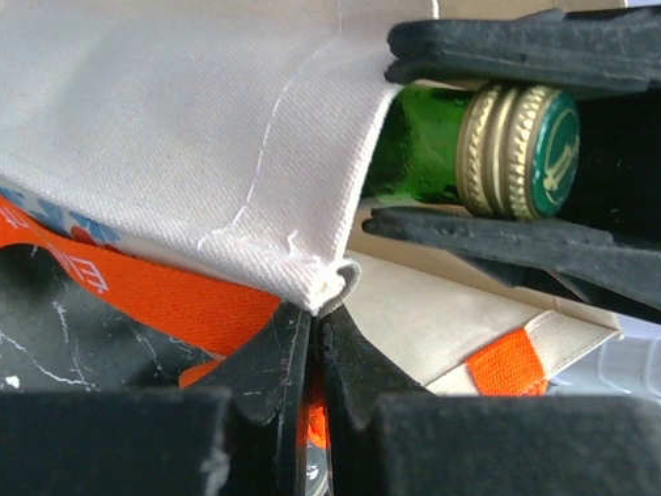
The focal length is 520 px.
nearer item, point (228, 117) vs point (515, 194): point (515, 194)
camera range to point (550, 59): 93 mm
d(point (606, 380), point (515, 194)): 517 mm
camera range to point (555, 118): 99 mm
which farther point (405, 66) or point (606, 380): point (606, 380)
